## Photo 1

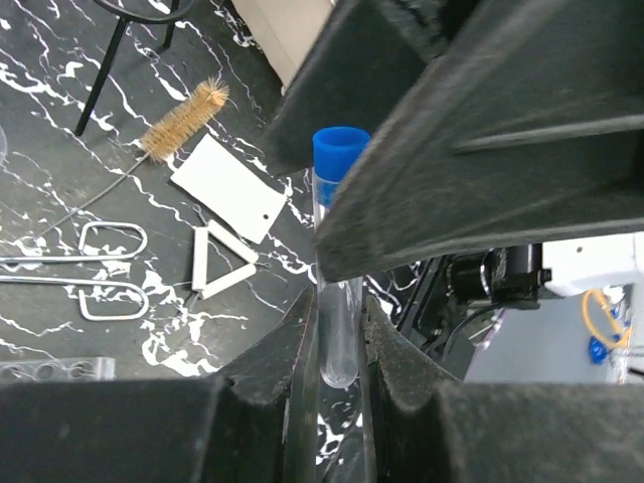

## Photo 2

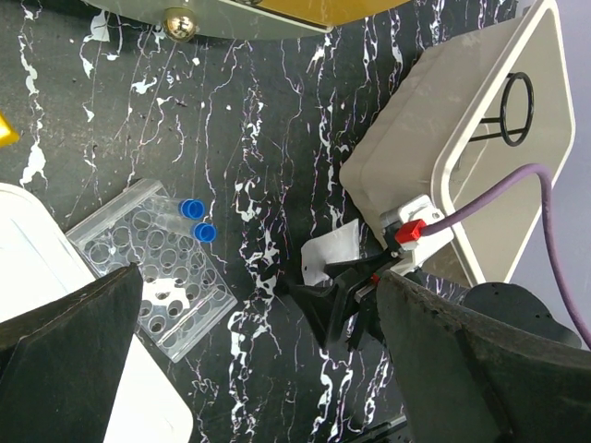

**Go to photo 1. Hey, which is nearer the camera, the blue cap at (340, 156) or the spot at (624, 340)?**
Pretty sure it's the blue cap at (340, 156).

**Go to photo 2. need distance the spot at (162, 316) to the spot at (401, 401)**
Close to 47.8 cm.

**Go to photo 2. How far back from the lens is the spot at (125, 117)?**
About 30.1 cm.

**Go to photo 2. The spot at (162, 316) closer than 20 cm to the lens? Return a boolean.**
false

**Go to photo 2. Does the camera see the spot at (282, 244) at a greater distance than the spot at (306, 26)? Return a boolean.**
true

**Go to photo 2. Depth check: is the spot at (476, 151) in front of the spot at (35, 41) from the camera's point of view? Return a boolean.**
false

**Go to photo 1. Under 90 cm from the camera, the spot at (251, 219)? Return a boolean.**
true

